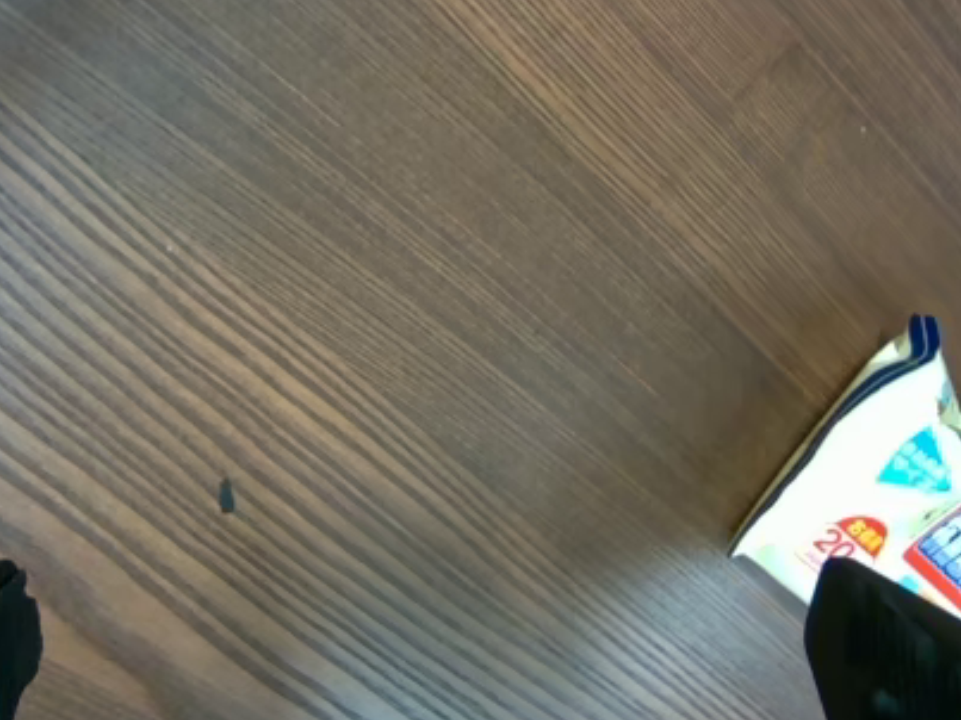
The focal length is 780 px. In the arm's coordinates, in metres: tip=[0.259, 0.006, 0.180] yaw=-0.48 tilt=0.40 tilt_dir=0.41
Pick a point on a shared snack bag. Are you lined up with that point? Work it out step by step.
Shared snack bag: pixel (907, 492)
Going straight down, the gripper lands at: (282, 345)
Error right in the picture: about 0.271 m
Error up in the picture: about -0.072 m
Picture right, in the arm's axes = (cos(yaw), sin(yaw)) = (cos(-0.48), sin(-0.48)) = (0.887, -0.462)
Picture up, in the arm's axes = (-sin(yaw), cos(yaw)) = (0.462, 0.887)
Move = error right * picture right + error up * picture up = 0.271 * (0.887, -0.462) + (-0.072) * (0.462, 0.887) = (0.207, -0.189) m
New position = tip + move = (0.259, 0.006) + (0.207, -0.189) = (0.466, -0.183) m
Length of the move = sqrt(0.207^2 + (-0.189)^2) = 0.280 m
Lined up (within 0.02 m)? 0.280 >= 0.02, so no
